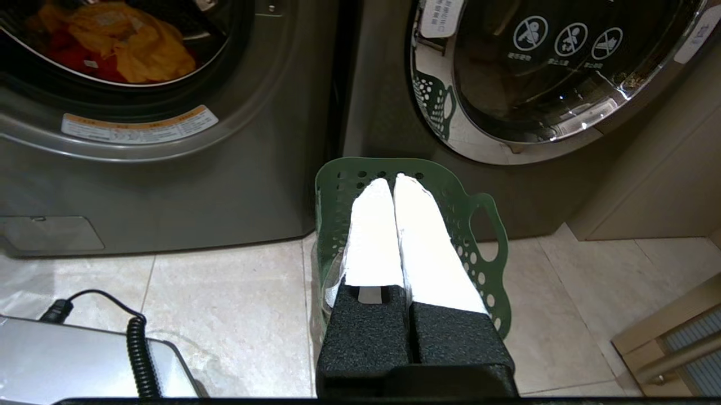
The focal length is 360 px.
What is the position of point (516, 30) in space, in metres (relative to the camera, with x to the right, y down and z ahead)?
(0.237, -0.265, 0.561)

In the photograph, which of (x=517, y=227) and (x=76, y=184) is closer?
(x=76, y=184)

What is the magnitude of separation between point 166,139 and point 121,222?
0.745 feet

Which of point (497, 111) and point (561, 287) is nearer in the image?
point (497, 111)

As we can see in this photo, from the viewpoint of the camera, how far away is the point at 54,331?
1.502 ft

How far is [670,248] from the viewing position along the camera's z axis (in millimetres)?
1131

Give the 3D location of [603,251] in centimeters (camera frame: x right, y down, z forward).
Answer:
(70.8, 14.3, 106.9)

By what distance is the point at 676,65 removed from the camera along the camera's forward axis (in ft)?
2.128

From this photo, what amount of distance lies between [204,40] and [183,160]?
1.455 ft

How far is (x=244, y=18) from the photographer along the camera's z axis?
54.4cm

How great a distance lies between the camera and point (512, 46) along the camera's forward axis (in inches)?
22.88

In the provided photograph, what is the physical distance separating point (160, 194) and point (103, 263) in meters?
0.256

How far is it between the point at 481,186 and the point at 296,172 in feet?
1.343

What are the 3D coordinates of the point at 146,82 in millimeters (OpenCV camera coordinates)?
(-458, -256, 775)

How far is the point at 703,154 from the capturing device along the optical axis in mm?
850

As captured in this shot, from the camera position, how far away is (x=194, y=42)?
0.919 m

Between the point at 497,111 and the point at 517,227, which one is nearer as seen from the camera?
the point at 497,111

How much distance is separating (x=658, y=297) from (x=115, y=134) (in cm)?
133.3

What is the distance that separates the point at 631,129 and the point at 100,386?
100.8 centimetres

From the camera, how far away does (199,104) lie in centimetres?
62.3

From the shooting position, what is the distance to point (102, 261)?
2.641ft
